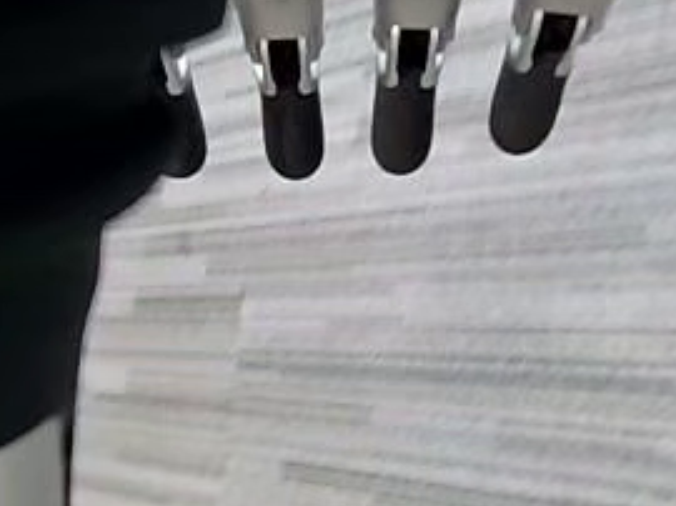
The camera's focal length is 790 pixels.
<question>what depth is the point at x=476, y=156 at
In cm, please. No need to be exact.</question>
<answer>Approximately 71 cm.</answer>
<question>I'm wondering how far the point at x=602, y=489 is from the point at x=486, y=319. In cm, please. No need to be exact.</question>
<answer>Approximately 16 cm.</answer>
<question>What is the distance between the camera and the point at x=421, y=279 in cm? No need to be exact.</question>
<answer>Approximately 71 cm.</answer>
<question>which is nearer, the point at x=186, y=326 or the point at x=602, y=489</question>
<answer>The point at x=602, y=489.</answer>
